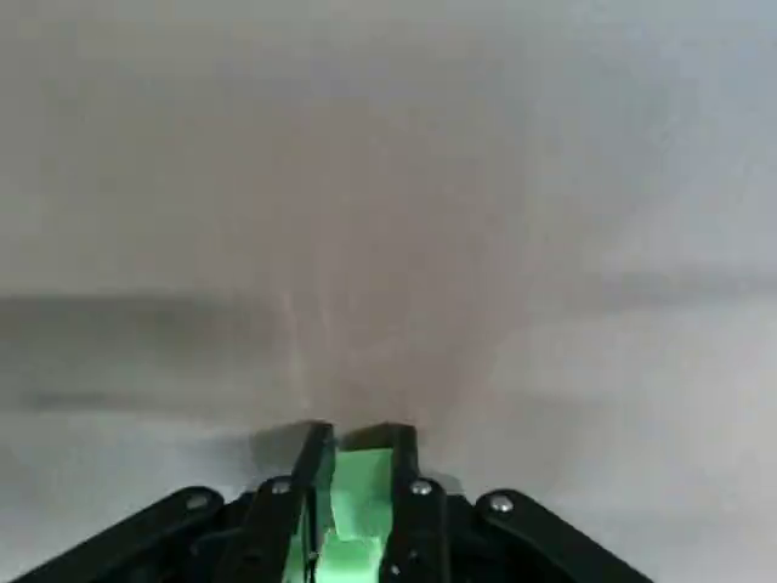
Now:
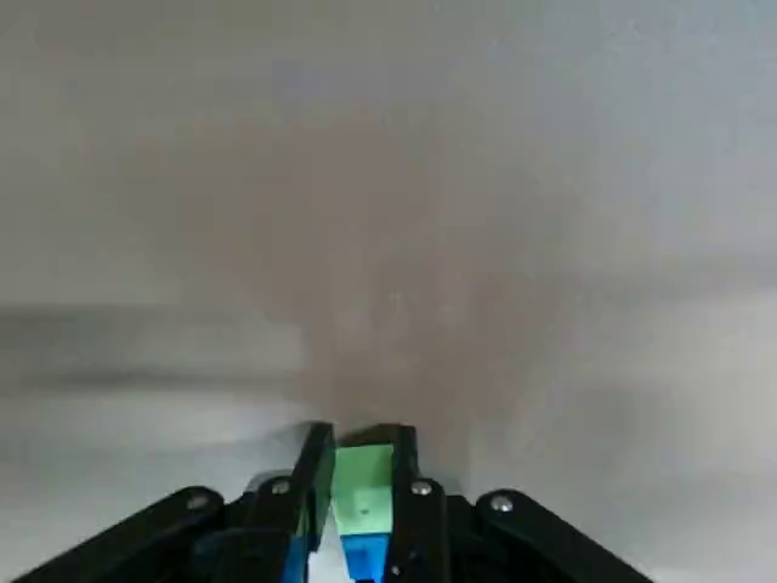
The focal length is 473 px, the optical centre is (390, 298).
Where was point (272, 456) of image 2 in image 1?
hidden
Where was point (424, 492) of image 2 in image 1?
on the gripper
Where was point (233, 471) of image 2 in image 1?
hidden
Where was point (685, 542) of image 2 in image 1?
out of view
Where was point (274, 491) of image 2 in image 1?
on the gripper
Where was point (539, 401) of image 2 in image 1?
hidden
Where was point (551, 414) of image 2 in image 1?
hidden
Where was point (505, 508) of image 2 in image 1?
on the gripper
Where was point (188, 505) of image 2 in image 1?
on the gripper
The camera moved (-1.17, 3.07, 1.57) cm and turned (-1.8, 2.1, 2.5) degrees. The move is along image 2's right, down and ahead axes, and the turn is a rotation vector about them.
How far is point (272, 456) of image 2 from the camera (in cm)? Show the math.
In image 1: hidden, so can't triangulate
Depth ≈ 16.0 cm
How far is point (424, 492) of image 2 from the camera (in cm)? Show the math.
In image 1: it moves with the camera, so can't triangulate
Depth ≈ 10.6 cm
